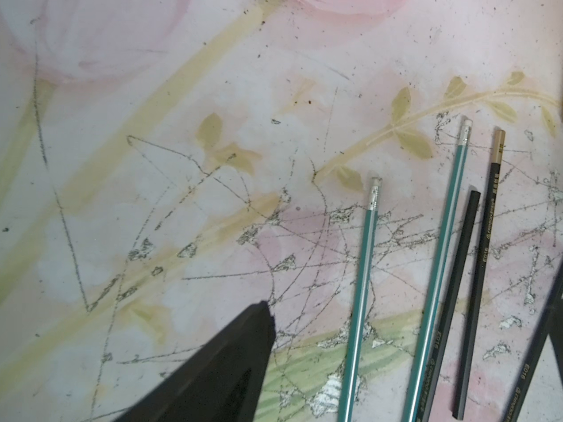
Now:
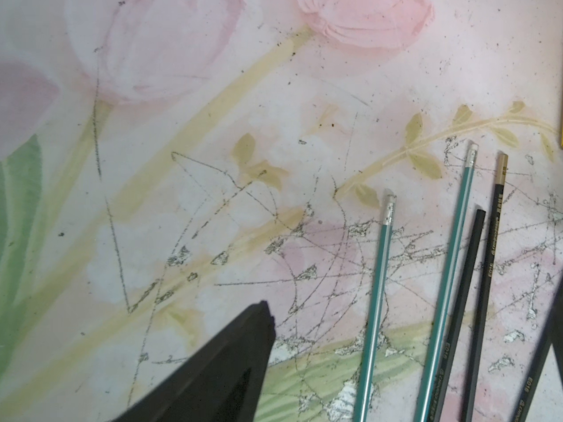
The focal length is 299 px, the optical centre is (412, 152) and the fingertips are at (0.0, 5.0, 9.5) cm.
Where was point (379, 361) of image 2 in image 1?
[366, 353]
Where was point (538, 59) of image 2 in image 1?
[540, 25]
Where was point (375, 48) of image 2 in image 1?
[356, 14]
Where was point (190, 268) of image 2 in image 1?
[154, 262]
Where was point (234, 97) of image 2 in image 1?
[196, 73]
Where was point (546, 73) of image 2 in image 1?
[549, 39]
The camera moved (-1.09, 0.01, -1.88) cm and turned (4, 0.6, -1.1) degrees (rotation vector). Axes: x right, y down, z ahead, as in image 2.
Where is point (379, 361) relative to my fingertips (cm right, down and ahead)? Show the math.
Match in image 1: (366, 353)
Lens distortion: small
Corrected for the turn = (366, 353) rotated by (-4, -0.6, 1.1) degrees = (356, 384)
Parallax in x = 356 − 379 = -23 px
Pixels from centre = 356 − 412 = -56 px
Depth = (focal length × move right − pixels from centre × move ahead) / parallax = (299 × (-1.09) − (-56) × (-1.88)) / (-23) = (-325.91 − 105.28) / (-23) = -431.19 / (-23) = 18.7 cm
Right of the camera ≈ -2.0 cm
Down from the camera ≈ 12.3 cm
Offset = (right, down, depth) − fingertips = (-2.0, 12.3, 18.7) − (0.0, 5.0, 9.5) = (-2.0, 7.3, 9.2) cm
If I closed now, would that point be between the fingertips? no
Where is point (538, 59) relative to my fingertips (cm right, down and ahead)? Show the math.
Match in image 1: (540, 25)
Lens distortion: small
Corrected for the turn = (540, 25) rotated by (-4, -0.6, 1.1) degrees = (535, 52)
Parallax in y = 52 − 59 = -7 px, too small to triangulate
Depth ≈ 28.9 cm
Right of the camera ≈ 12.2 cm
Down from the camera ≈ -8.4 cm
Offset = (right, down, depth) − fingertips = (12.2, -8.4, 28.9) − (0.0, 5.0, 9.5) = (12.2, -13.4, 19.4) cm
If I closed now, would that point be between the fingertips? no
